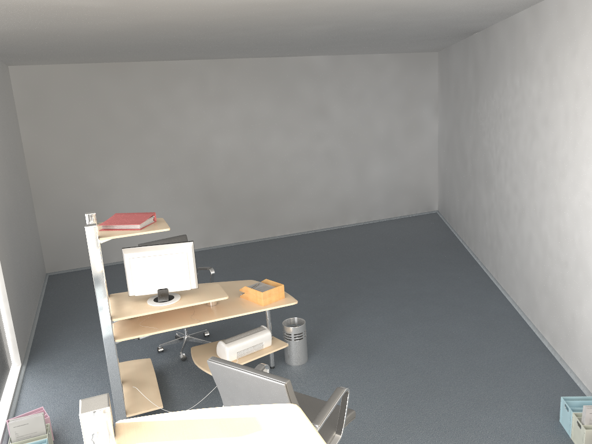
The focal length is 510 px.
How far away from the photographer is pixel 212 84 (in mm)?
7992

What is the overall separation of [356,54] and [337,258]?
3.57m

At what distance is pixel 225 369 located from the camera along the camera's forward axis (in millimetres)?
2525

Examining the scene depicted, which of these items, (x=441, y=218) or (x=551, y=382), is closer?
(x=551, y=382)

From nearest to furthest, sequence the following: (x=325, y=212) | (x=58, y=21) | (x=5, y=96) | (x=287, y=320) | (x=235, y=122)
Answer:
(x=58, y=21)
(x=287, y=320)
(x=5, y=96)
(x=235, y=122)
(x=325, y=212)

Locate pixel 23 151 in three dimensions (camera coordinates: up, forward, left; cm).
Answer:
(99, 721, 382)

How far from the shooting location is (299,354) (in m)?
4.53

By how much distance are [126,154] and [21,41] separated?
2.98 m

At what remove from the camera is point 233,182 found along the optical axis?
331 inches

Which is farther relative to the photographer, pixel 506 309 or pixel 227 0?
pixel 506 309

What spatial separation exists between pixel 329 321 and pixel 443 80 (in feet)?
17.9

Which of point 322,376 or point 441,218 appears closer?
point 322,376

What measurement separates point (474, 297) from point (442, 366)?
1655mm

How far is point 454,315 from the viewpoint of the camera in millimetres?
5354

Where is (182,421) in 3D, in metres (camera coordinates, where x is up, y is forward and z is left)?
(-0.53, 1.36, 0.30)

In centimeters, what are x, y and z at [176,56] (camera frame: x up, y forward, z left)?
(230, 711, 166)

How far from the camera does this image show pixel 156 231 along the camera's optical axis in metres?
3.55

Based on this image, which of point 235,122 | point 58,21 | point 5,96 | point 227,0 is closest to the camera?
point 227,0

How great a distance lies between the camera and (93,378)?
15.0 ft

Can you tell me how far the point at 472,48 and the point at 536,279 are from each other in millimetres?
3531

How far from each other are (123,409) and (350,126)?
21.3ft

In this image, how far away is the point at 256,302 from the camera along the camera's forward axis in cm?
409

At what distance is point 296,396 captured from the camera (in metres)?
3.10
